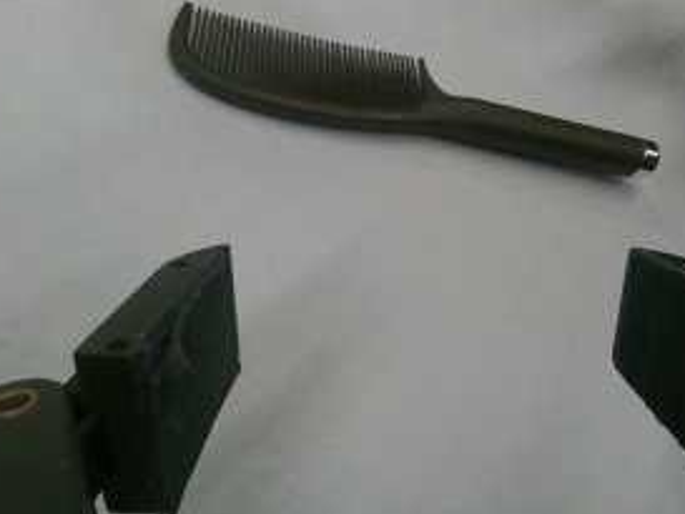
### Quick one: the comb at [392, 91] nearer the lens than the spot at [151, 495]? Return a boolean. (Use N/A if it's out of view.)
False

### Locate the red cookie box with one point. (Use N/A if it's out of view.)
N/A

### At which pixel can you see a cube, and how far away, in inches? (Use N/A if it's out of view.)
N/A

